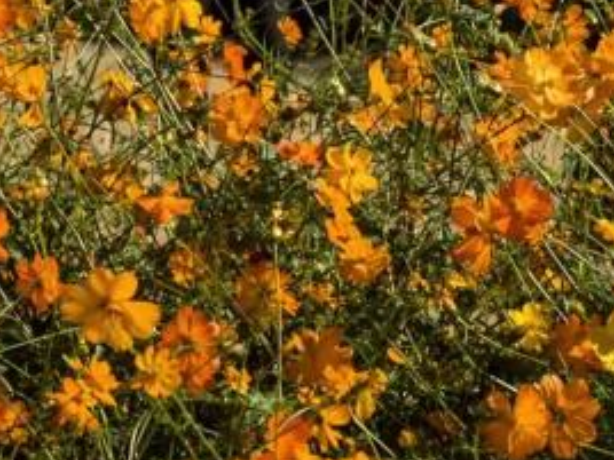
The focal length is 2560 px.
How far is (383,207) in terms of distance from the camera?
261 centimetres

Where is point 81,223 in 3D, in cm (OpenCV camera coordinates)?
(-23, -1, 268)

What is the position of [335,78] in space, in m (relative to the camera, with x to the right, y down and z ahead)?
(0.03, -0.15, 2.61)

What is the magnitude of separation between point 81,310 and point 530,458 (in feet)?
1.60

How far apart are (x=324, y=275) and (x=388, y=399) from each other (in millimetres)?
221

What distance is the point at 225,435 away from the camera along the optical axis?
2.17 meters

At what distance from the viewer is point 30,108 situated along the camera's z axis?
2.81 metres

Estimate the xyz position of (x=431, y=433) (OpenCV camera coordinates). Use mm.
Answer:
(116, 190, 2383)

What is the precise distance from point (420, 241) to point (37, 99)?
0.42m

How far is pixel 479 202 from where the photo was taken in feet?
7.52

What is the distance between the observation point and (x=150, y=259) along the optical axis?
8.42 ft

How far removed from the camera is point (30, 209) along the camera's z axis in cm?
259

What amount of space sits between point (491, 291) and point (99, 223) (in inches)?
21.6

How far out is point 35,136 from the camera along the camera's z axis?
10.0ft

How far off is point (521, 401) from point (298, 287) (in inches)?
22.9

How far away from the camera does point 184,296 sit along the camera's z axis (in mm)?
2469

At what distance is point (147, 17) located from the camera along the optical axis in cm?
249

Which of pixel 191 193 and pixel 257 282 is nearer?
pixel 257 282

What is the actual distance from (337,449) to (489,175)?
692 mm

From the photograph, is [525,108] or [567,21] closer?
[525,108]
